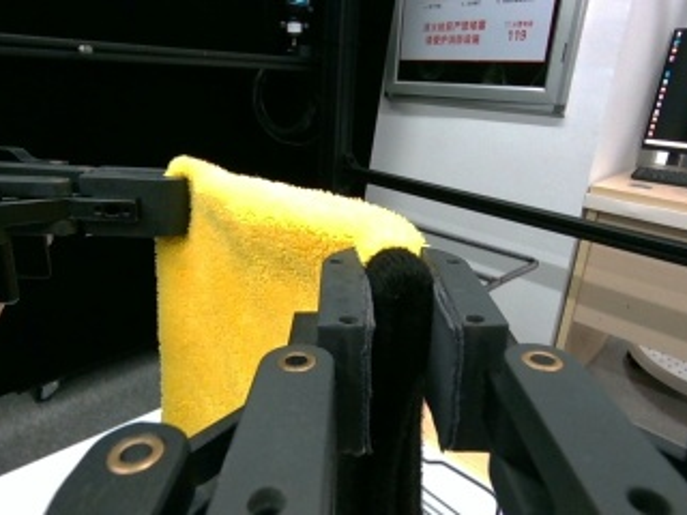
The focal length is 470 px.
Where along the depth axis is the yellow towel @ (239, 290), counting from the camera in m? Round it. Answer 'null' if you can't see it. 0.2 m
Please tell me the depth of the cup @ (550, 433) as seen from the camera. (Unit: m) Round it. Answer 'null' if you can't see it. null
